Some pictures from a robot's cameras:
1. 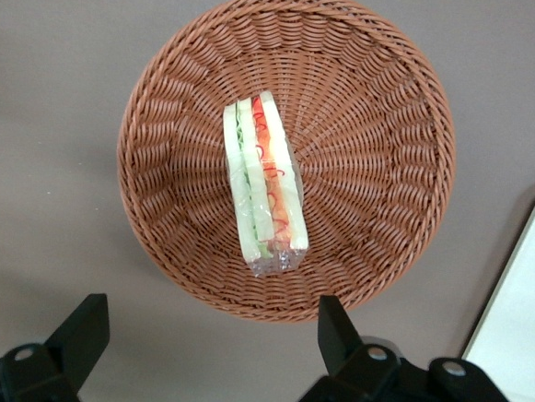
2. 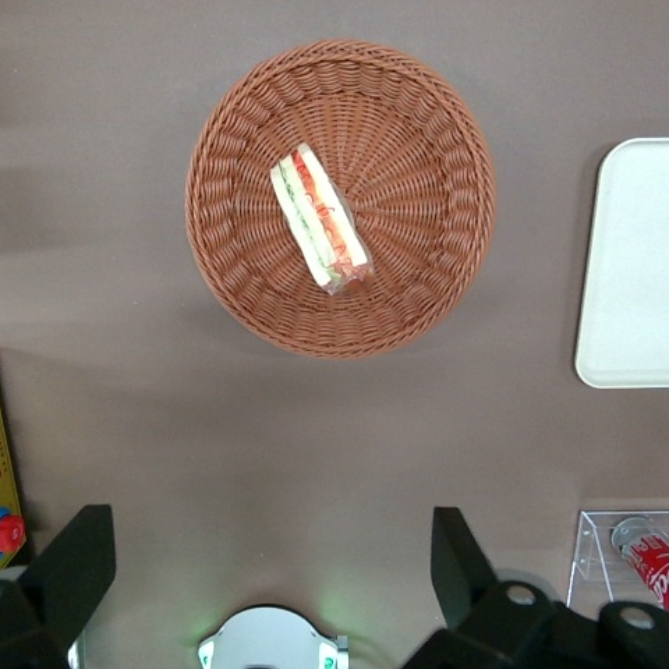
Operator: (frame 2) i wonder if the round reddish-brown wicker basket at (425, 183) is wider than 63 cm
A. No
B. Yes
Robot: A
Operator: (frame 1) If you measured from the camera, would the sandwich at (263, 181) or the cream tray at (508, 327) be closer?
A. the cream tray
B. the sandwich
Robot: B
